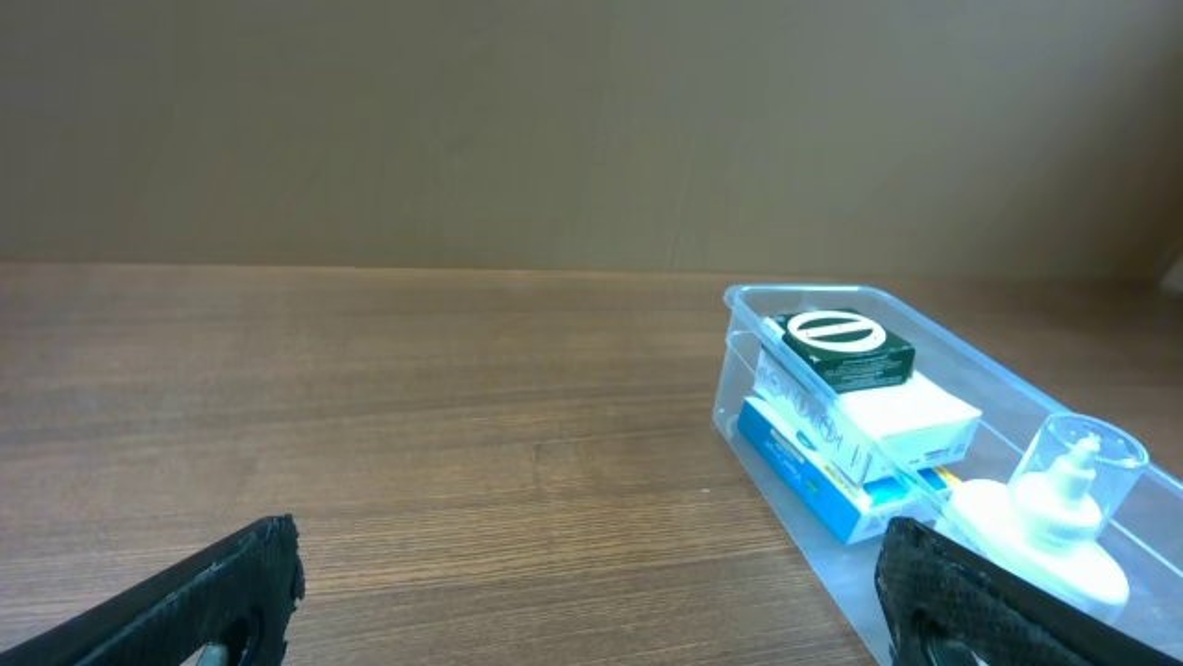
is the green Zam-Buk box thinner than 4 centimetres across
no

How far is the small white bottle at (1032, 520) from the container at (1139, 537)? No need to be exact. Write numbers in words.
eleven centimetres

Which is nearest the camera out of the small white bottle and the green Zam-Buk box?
the small white bottle

